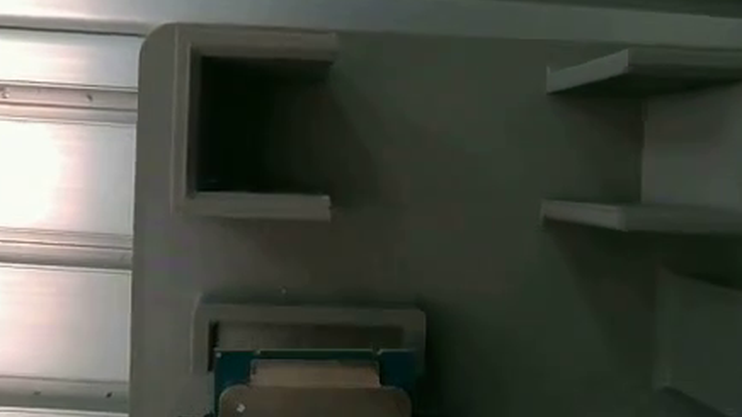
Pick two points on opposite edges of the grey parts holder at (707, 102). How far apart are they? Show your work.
Real span ≈ 3.8 cm
Opposite edges: (656, 230), (663, 50)
Apparent span = √((663 - 656)² + (230 - 50)²) = 180 px
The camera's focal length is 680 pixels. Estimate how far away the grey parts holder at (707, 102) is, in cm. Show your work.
Distance = focal length × real span / apparent span = 680 × 3.8 / 180 = 14.4 cm
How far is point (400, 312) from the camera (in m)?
0.167
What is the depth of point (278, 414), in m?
0.140
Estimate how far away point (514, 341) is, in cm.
17.9
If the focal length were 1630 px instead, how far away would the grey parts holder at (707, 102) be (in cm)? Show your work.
Distance = focal length × real span / apparent span = 1630 × 3.8 / 180 = 34.4 cm
